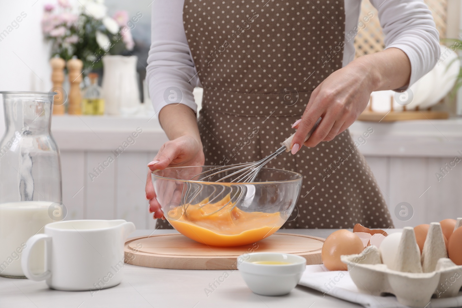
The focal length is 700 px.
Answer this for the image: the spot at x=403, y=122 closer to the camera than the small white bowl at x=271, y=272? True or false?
False.
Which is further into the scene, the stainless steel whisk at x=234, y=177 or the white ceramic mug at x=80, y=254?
stainless steel whisk
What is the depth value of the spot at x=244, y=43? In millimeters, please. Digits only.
1326
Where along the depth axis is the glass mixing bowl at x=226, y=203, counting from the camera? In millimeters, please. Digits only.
985
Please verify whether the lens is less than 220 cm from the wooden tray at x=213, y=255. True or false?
True.
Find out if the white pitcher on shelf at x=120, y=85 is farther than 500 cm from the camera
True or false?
False.
